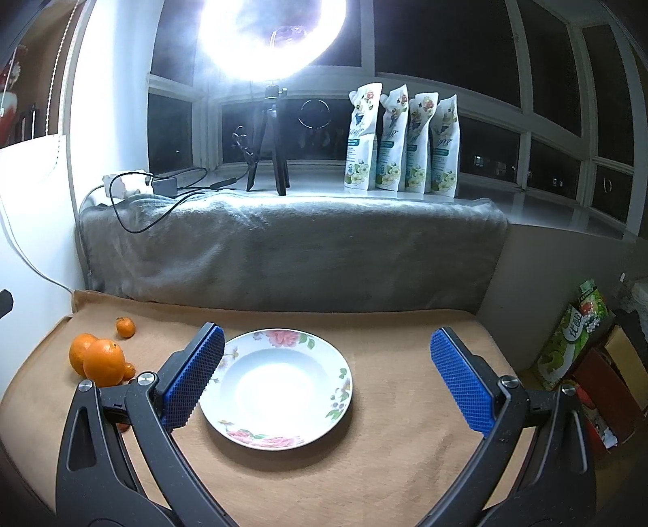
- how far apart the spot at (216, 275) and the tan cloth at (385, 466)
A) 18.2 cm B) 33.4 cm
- B
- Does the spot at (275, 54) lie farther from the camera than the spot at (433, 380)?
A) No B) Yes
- B
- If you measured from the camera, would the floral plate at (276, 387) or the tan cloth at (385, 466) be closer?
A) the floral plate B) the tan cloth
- B
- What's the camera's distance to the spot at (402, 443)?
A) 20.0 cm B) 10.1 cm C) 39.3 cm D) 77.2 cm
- A
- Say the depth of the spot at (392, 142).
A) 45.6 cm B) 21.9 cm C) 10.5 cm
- A
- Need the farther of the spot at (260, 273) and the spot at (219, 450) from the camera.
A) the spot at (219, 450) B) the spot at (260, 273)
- B
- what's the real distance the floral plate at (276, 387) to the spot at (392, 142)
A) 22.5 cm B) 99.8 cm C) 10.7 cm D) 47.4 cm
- D
